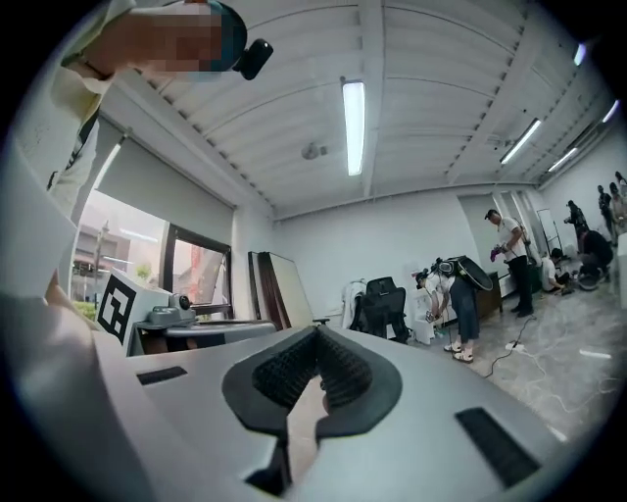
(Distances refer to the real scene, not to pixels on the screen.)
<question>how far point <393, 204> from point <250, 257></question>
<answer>I get 2.84 metres.</answer>
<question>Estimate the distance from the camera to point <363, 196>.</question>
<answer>It's roughly 2.75 metres from the lens.</answer>
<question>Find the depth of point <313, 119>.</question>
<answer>1.38 metres.</answer>
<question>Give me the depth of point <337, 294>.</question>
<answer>2.61 metres.</answer>
